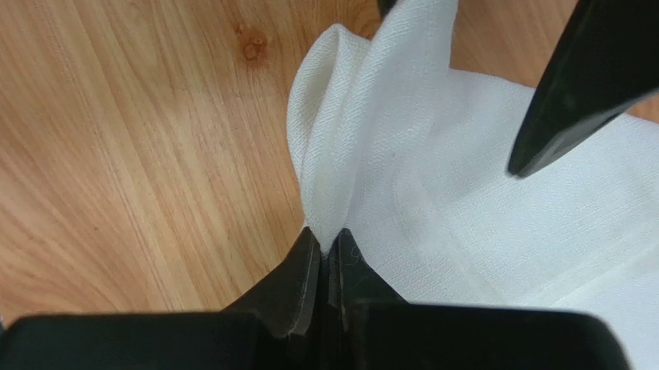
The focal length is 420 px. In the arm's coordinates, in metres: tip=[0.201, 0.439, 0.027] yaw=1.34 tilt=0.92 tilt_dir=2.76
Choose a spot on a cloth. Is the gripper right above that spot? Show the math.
Cloth: at (605, 237)
Spot straight below the gripper: (316, 236)
Offset right in the picture ≈ 0.126 m
Offset up in the picture ≈ -0.003 m
Picture right, in the arm's axes = (cos(yaw), sin(yaw)) = (cos(1.34), sin(1.34)) = (0.229, 0.973)
Picture up, in the arm's axes = (-sin(yaw), cos(yaw)) = (-0.973, 0.229)
Move = offset right × picture right + offset up × picture up = 0.126 × (0.229, 0.973) + (-0.003) × (-0.973, 0.229) = (0.032, 0.122) m
Goal = tip + move = (0.201, 0.439) + (0.032, 0.122) = (0.233, 0.561) m
Length of the move = √(0.032² + 0.122²) = 0.126 m
Lined up (within 0.02 m)? 0.126 ≥ 0.02, so no
